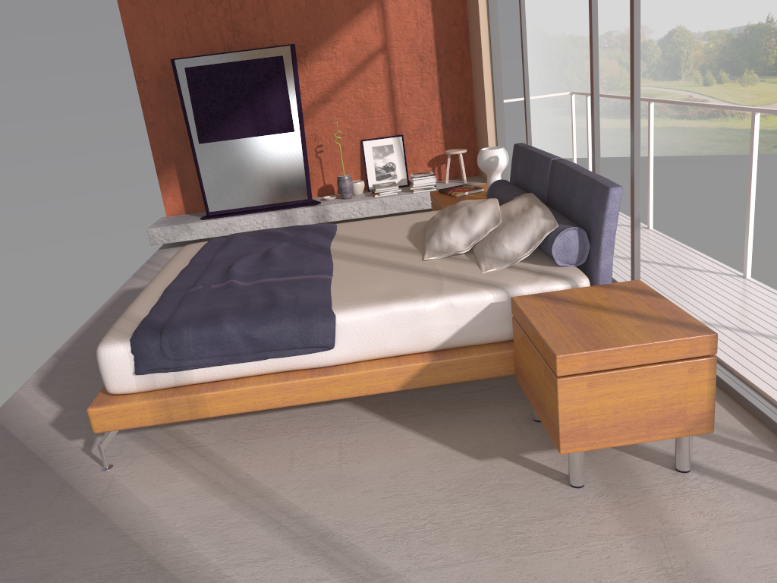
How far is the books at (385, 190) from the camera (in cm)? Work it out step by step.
Edge pixels: (373, 192), (400, 190)
True size ~ 28.1 cm
Size in the image = sqrt((400 - 373)**2 + (192 - 190)**2) = 27 px
Focal length ~ 670 px
Depth = focal length * true size / size in the image = 670 * 28.1 / 27 = 697.3 cm
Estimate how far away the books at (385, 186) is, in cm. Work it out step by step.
Edge pixels: (373, 188), (398, 185)
True size ~ 26.5 cm
Size in the image = sqrt((398 - 373)**2 + (188 - 185)**2) = 25 px
Depth = focal length * true size / size in the image = 670 * 26.5 / 25 = 710.2 cm
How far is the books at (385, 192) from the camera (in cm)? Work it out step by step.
Edge pixels: (373, 193), (401, 190)
True size ~ 30.0 cm
Size in the image = sqrt((401 - 373)**2 + (193 - 190)**2) = 28 px
Depth = focal length * true size / size in the image = 670 * 30.0 / 28 = 717.9 cm
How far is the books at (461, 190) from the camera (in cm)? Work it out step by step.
Edge pixels: (438, 191), (483, 189)
True size ~ 34.8 cm
Size in the image = sqrt((483 - 438)**2 + (191 - 189)**2) = 45 px
Depth = focal length * true size / size in the image = 670 * 34.8 / 45 = 518.1 cm
